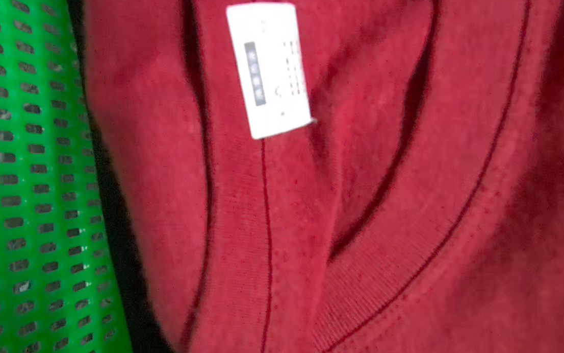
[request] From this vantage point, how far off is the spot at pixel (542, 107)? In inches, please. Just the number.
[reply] 3.5
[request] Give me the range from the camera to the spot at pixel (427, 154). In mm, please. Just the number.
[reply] 90
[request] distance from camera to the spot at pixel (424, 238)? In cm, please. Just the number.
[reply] 9.1
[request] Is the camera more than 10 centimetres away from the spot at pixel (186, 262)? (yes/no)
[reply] No
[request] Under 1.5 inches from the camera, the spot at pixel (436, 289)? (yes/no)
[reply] No
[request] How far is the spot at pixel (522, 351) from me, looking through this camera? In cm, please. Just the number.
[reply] 9.1
